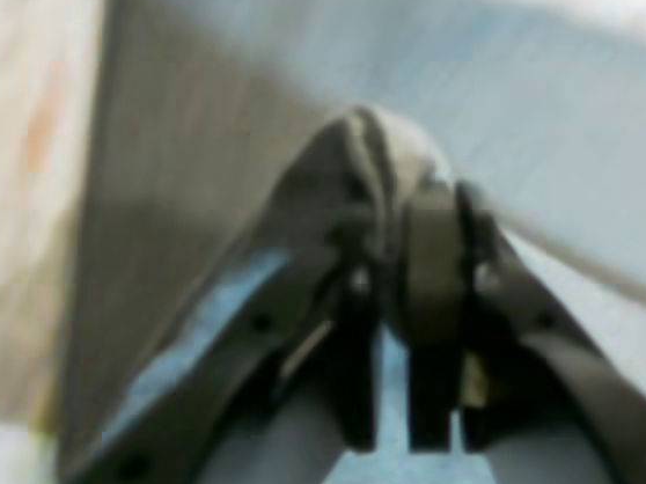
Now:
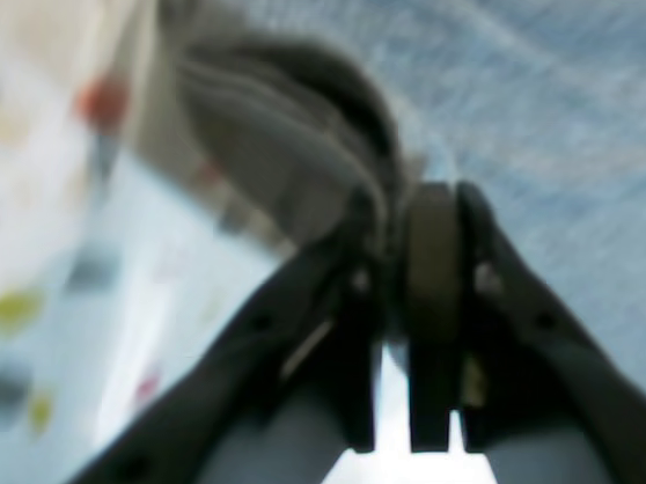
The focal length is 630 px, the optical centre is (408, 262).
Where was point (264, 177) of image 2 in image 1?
hidden
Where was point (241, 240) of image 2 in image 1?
hidden
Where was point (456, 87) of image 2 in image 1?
hidden
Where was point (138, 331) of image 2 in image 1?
hidden
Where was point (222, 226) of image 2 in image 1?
hidden
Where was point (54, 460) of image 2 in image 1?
out of view
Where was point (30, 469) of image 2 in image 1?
out of view
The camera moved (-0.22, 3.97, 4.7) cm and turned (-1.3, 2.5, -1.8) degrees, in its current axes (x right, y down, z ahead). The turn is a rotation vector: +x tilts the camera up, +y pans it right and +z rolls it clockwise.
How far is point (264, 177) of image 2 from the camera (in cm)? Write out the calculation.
Same point in image 1: hidden, so can't triangulate
Depth by eye ≈ 17.6 cm
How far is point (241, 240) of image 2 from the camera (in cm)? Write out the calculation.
Same point in image 1: hidden, so can't triangulate
Depth by eye ≈ 18.0 cm
